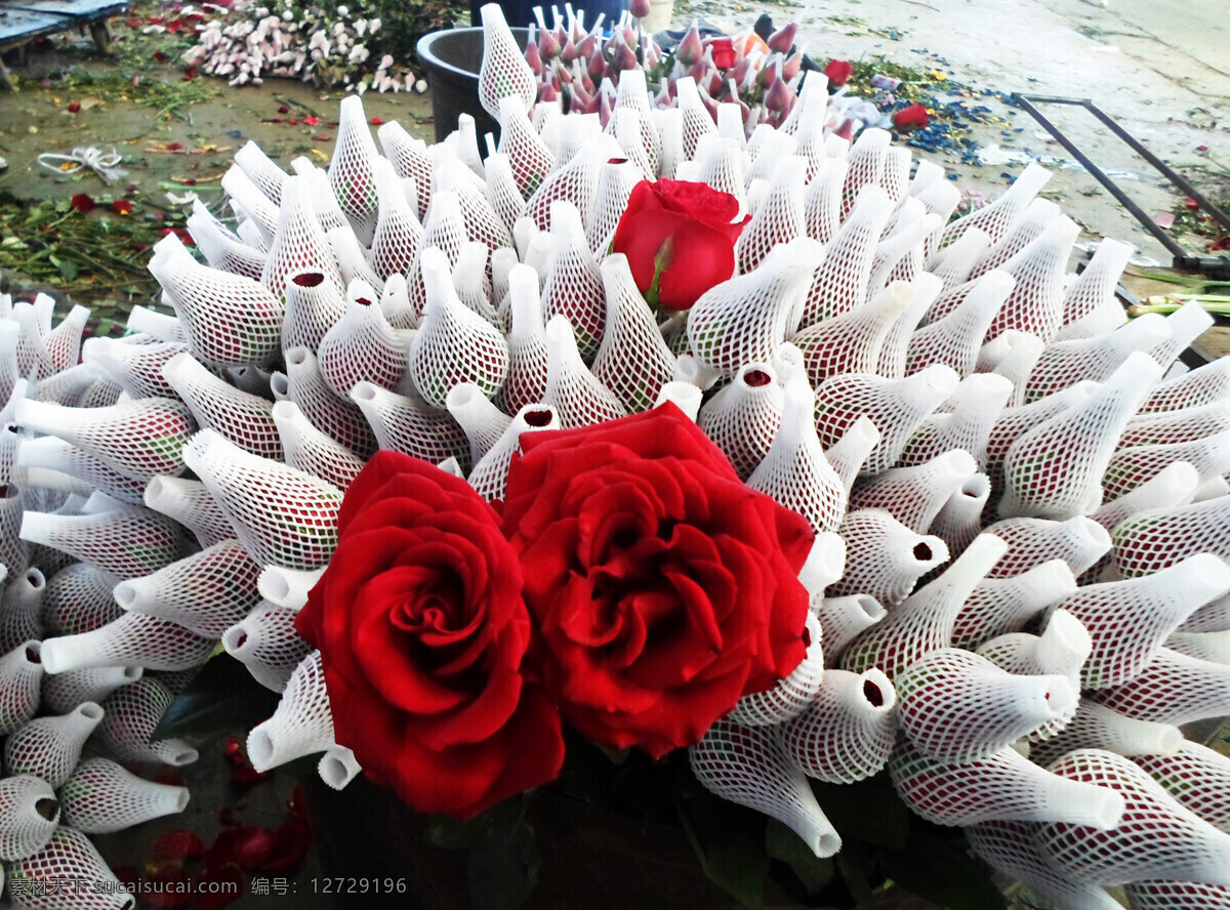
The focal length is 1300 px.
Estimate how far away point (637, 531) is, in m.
0.364
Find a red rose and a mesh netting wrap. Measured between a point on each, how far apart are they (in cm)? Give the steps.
Red rose: pixel (431, 644), depth ≈ 34.8 cm
Mesh netting wrap: pixel (996, 791), depth ≈ 43.1 cm
Offset across the image ≈ 18.5 cm
Depth offset = 43.1 − 34.8 = 8.3 cm
Straight-line distance = √(offset across the image² + depth offset²) = √(18.5² + 8.3²) = 20.3 cm
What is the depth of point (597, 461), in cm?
37.1
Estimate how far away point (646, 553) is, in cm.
36.1
